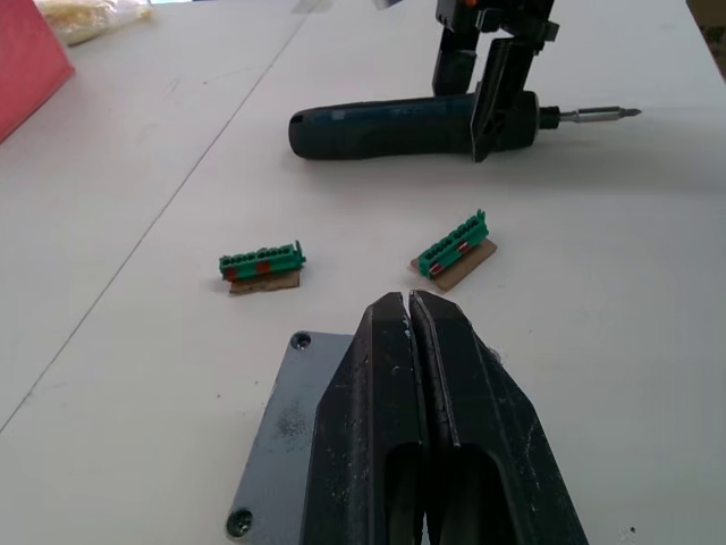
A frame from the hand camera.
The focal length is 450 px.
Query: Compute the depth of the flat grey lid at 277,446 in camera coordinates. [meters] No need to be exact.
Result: 0.15 meters
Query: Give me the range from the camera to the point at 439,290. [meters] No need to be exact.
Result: 0.25 meters
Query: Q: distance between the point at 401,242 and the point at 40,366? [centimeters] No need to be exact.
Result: 22 centimeters
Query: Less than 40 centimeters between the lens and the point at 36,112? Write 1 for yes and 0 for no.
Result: 0
